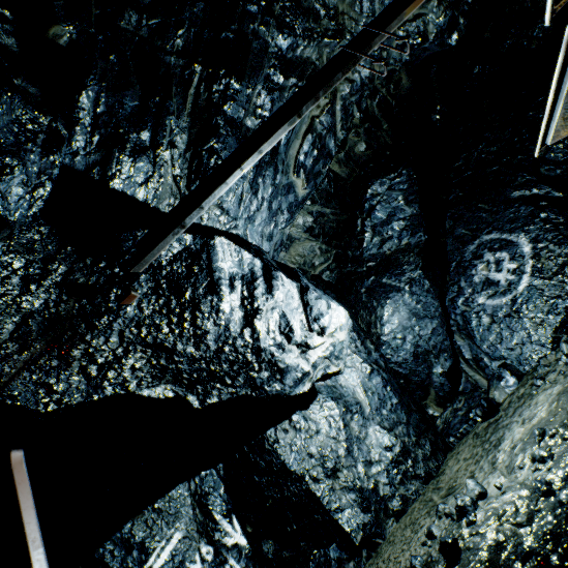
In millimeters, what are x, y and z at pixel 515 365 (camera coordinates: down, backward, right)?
(1838, -7468, 5249)

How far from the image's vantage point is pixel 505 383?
23.9 ft

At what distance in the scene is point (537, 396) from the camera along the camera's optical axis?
5662 mm

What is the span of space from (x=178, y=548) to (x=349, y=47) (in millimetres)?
7384

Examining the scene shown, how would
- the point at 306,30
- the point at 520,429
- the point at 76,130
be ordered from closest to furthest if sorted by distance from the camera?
the point at 76,130 → the point at 306,30 → the point at 520,429

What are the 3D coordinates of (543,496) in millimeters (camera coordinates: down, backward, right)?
(2423, -3833, 2979)

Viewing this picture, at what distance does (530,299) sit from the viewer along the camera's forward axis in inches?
287

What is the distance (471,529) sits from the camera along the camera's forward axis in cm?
410

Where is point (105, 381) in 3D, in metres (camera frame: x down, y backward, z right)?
(0.83, -2.90, -1.53)

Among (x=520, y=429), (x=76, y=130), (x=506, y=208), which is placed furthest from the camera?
(x=506, y=208)

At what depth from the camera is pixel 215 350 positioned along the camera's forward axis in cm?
394

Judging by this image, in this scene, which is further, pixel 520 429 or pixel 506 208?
pixel 506 208

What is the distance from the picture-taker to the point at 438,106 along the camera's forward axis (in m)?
9.02

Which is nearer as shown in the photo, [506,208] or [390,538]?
[390,538]

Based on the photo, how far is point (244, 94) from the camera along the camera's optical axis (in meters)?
4.60

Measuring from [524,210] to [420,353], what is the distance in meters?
4.26

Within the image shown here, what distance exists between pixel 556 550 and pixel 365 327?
6305mm

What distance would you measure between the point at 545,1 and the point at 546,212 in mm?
4558

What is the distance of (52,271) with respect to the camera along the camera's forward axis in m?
2.60

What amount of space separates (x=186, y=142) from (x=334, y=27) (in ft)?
10.0

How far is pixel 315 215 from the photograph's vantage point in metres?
8.56

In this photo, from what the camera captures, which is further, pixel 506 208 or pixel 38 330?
pixel 506 208

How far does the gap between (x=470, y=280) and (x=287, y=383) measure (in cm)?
624
